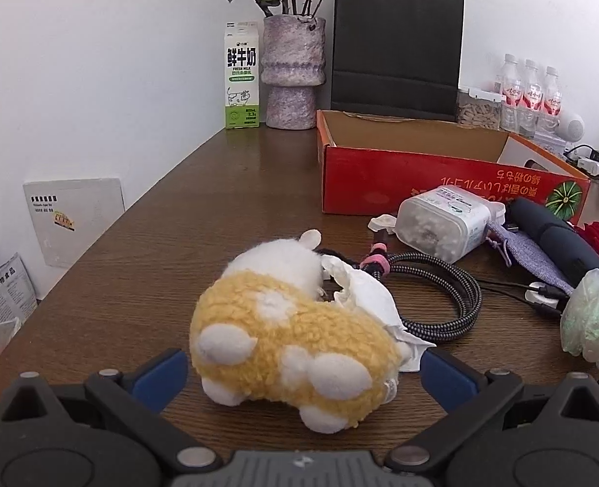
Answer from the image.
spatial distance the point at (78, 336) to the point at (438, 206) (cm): 28.6
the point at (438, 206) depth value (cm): 28.0
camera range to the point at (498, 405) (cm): 7.2
